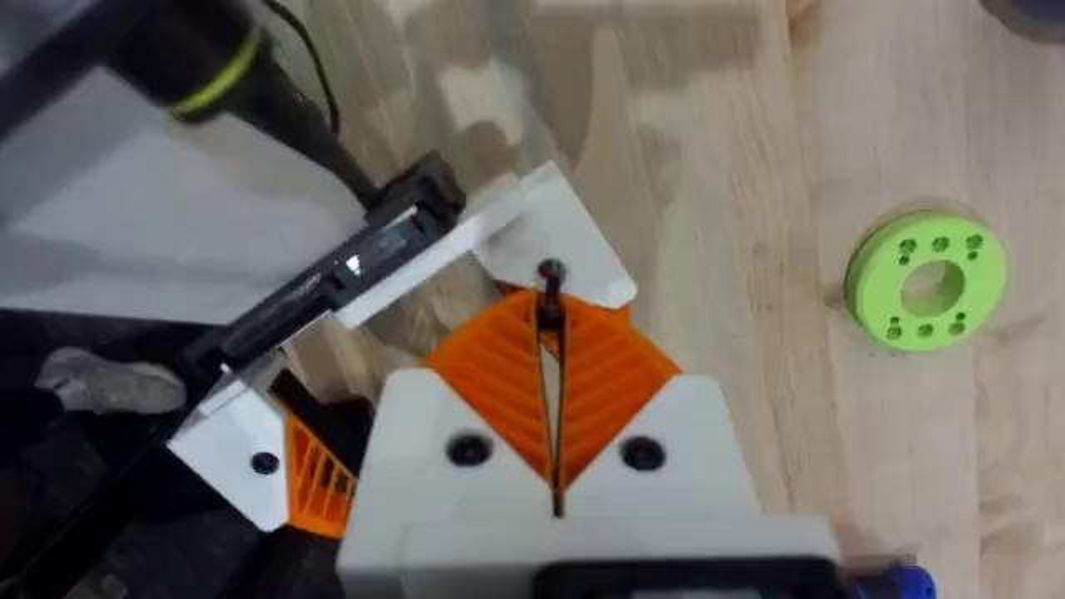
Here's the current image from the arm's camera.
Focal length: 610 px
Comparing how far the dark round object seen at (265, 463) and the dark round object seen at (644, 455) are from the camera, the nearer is the dark round object seen at (644, 455).
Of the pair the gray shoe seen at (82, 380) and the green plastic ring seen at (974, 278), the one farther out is the gray shoe.
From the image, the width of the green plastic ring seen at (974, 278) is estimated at 9.4cm.
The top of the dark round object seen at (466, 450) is 28.5cm above the table.
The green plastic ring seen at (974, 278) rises 2.3cm from the table.
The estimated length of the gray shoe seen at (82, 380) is 31.4cm.
